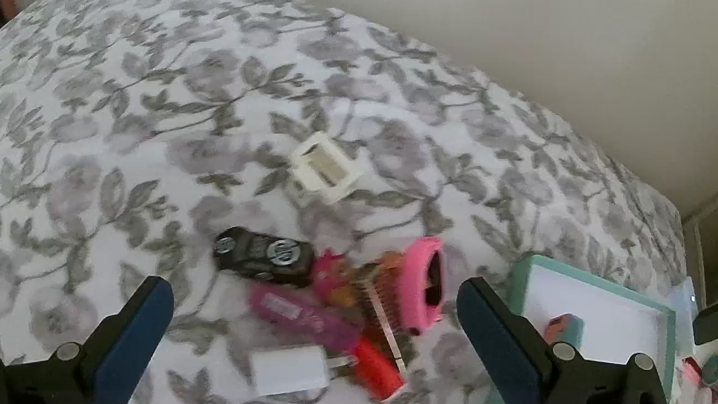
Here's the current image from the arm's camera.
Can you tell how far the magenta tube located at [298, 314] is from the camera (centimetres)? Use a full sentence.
Looking through the camera, the magenta tube located at [298, 314] is about 21 cm away.
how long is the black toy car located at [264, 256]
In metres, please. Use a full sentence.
The span of the black toy car located at [264, 256] along its longest direction is 0.07 m.
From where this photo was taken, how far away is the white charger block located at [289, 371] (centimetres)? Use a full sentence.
Looking through the camera, the white charger block located at [289, 371] is about 17 cm away.
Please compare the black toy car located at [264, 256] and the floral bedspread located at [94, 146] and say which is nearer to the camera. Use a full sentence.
Weighing the black toy car located at [264, 256] against the floral bedspread located at [94, 146] for camera distance, the nearer is the black toy car.
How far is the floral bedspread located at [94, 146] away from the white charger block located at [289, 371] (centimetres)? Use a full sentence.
The real-world distance between the floral bedspread located at [94, 146] and the white charger block located at [289, 371] is approximately 26 cm.
